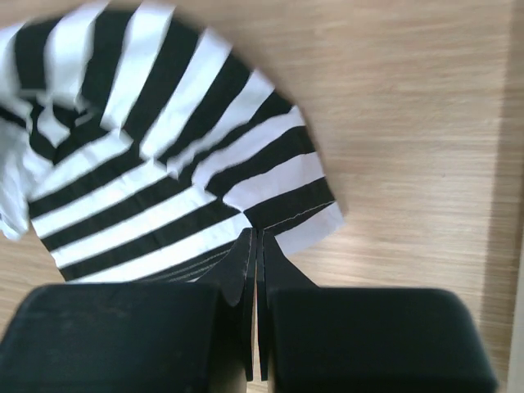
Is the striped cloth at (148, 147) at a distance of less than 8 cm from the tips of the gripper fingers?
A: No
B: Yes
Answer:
A
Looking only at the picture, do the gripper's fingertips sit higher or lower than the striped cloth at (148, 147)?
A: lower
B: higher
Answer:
A
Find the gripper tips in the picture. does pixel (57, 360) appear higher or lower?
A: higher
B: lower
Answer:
B
